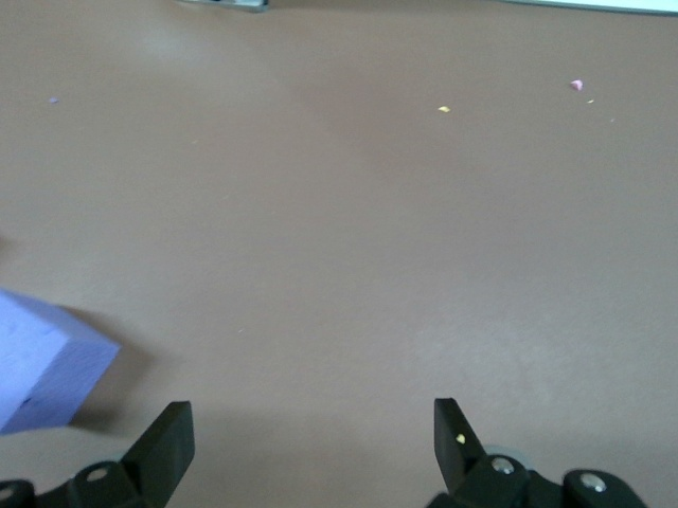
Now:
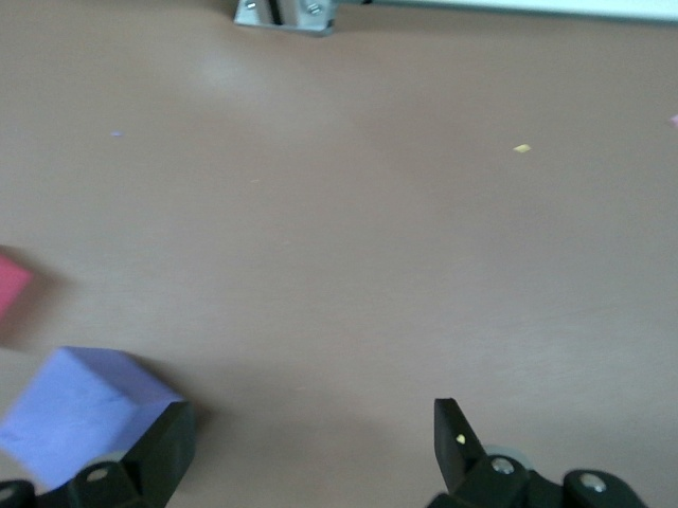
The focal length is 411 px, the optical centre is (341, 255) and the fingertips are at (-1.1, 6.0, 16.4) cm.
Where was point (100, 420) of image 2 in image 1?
[30, 354]
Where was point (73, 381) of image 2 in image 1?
[4, 317]
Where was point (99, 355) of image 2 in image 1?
[34, 302]
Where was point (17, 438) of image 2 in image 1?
out of view
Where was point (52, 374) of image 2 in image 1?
out of view
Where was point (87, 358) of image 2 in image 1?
[21, 299]
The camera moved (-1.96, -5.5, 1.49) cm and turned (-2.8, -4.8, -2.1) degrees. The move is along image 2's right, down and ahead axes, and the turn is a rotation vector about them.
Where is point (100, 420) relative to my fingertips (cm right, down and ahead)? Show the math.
Same point in image 1: (30, 354)
Lens distortion: small
Corrected for the turn = (30, 354) rotated by (2.8, 4.8, 2.1) degrees = (81, 318)
Parallax in y = 318 − 420 = -102 px
Pixels from centre = 318 − 255 = 63 px
Depth = (focal length × move down − pixels from centre × move ahead) ÷ parallax = (411 × (-5.5) − 63 × 1.49) ÷ (-102) = (-2260.5 − 93.87) ÷ (-102) = -2354.37 ÷ (-102) = 23.1 cm
Right of the camera ≈ -13.8 cm
Down from the camera ≈ 9.4 cm
Offset = (right, down, depth) − fingertips = (-13.8, 9.4, 23.1) − (-1.1, 6.0, 16.4) = (-12.7, 3.4, 6.7) cm
Between the fingers? no
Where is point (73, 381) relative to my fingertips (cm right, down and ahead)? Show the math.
Same point in image 1: (4, 317)
Lens distortion: small
Corrected for the turn = (4, 317) rotated by (2.8, 4.8, 2.1) degrees = (58, 283)
Parallax in y = 283 − 381 = -98 px
Pixels from centre = 283 − 255 = 28 px
Depth = (focal length × move down − pixels from centre × move ahead) ÷ parallax = (411 × (-5.5) − 28 × 1.49) ÷ (-98) = (-2260.5 − 41.72) ÷ (-98) = -2302.22 ÷ (-98) = 23.5 cm
Right of the camera ≈ -15.5 cm
Down from the camera ≈ 7.3 cm
Offset = (right, down, depth) − fingertips = (-15.5, 7.3, 23.5) − (-1.1, 6.0, 16.4) = (-14.4, 1.3, 7.1) cm
Between the fingers? no
